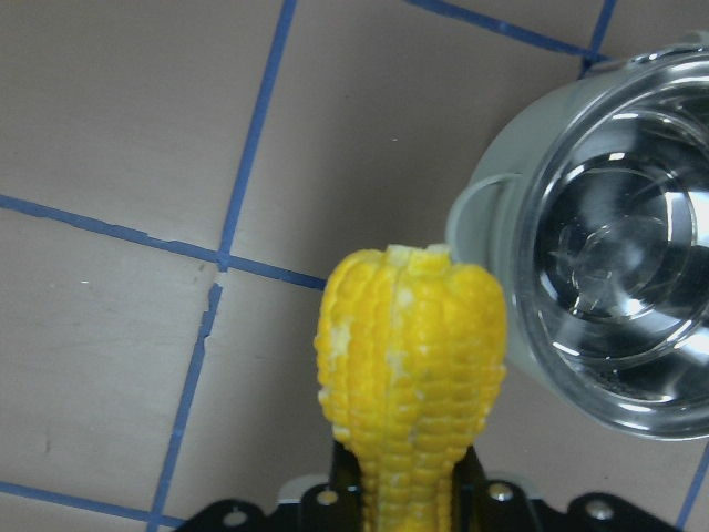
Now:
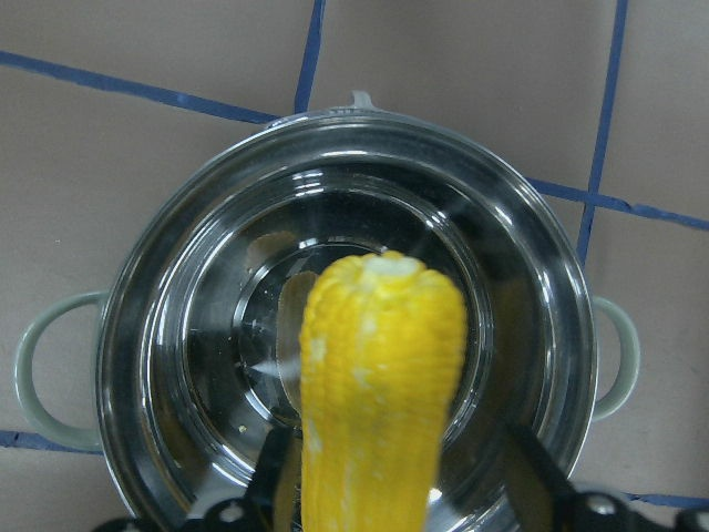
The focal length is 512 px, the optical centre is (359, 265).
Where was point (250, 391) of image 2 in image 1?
[543, 272]
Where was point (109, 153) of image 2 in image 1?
[440, 70]
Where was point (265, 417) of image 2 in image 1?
[551, 294]
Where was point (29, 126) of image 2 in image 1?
[384, 43]
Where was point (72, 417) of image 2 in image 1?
hidden
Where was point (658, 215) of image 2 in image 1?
out of view
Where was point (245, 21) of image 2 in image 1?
out of view
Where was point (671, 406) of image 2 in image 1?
out of view
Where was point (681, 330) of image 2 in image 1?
out of view
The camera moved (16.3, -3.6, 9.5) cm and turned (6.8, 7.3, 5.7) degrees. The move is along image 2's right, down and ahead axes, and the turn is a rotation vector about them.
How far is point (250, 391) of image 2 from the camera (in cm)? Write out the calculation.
Match in image 1: (543, 272)
Lens distortion: small
Without the rotation = (543, 272) rotated by (-6.8, -7.3, -5.7) degrees = (476, 317)
Disparity in x = 476 - 250 = 226 px
Pixels from centre = 476 - 359 = 117 px
Depth = (focal length * move right - pixels from centre * move ahead) / disparity = (512 * 16.3 - 117 * 9.5) / 226 = (8345.6 - 1111.5) / 226 = 7234.1 / 226 = 32.0 cm
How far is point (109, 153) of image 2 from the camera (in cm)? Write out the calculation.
Match in image 1: (440, 70)
Lens distortion: small
Without the rotation = (440, 70) rotated by (-6.8, -7.3, -5.7) degrees = (357, 135)
Disparity in x = 357 - 109 = 248 px
Pixels from centre = 357 - 359 = -2 px
Depth = (focal length * move right - pixels from centre * move ahead) / disparity = (512 * 16.3 - (-2) * 9.5) / 248 = (8345.6 - (-19)) / 248 = 8364.6 / 248 = 33.7 cm
